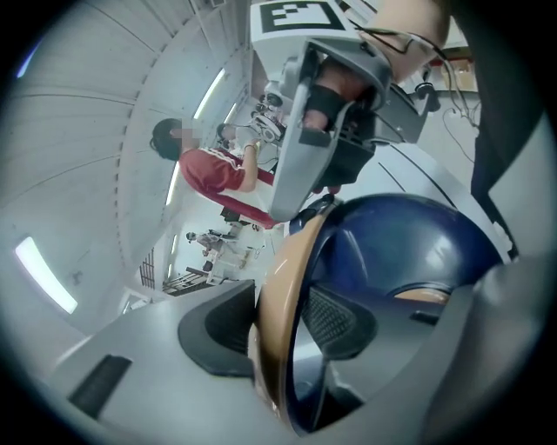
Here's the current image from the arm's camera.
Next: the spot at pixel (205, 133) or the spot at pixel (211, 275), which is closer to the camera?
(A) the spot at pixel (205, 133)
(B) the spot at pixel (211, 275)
(B)
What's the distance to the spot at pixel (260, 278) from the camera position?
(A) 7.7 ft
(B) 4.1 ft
(A)
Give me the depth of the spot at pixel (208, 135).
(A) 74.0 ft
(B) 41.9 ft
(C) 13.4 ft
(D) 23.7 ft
(C)
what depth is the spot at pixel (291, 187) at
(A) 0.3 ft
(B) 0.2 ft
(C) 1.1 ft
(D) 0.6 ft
(A)
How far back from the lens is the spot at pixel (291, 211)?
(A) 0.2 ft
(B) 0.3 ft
(B)
